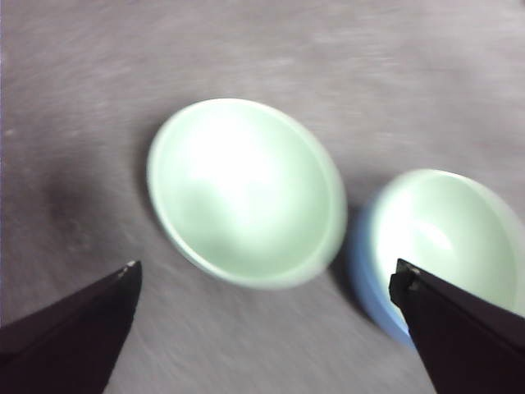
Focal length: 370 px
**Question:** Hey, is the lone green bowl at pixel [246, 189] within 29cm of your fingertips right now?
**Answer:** yes

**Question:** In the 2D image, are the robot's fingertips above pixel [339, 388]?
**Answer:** yes

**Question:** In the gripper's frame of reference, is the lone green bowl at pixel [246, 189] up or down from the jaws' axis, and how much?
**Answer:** 3.0cm down

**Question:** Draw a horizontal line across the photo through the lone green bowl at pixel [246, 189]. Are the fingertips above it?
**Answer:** no

